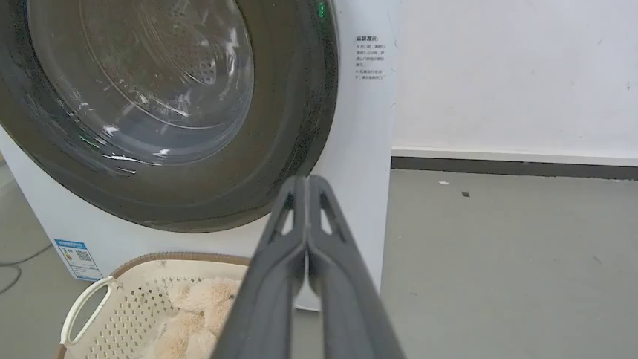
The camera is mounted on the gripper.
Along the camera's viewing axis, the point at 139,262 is 60.9 cm out.
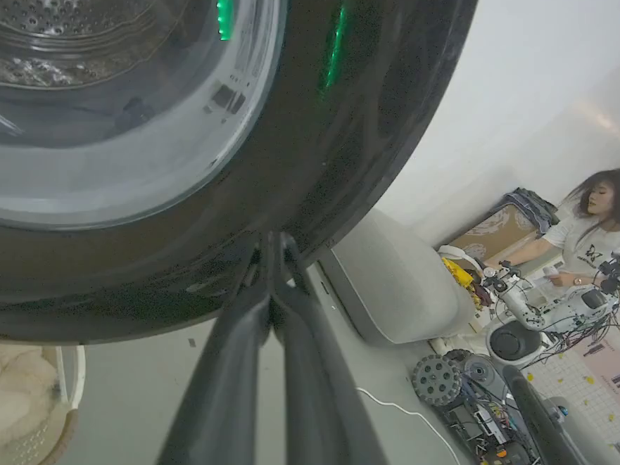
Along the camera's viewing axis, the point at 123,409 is 57.1 cm out.
